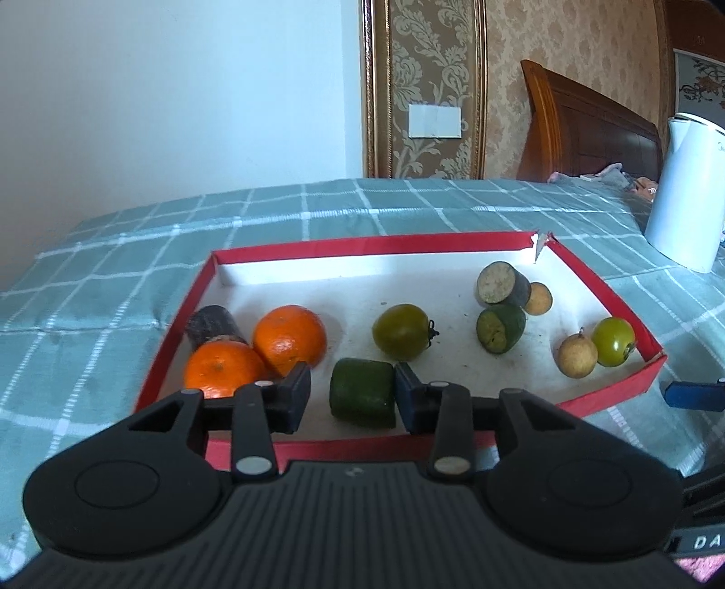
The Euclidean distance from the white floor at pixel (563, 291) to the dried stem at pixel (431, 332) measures 160 millimeters.
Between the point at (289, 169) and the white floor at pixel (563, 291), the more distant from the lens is the point at (289, 169).
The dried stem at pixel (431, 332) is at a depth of 197 millimeters.
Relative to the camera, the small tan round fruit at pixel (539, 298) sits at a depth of 228 millimeters.
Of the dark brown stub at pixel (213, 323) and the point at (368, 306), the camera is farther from the point at (368, 306).
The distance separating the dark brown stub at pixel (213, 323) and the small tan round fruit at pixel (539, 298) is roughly 228 millimeters.
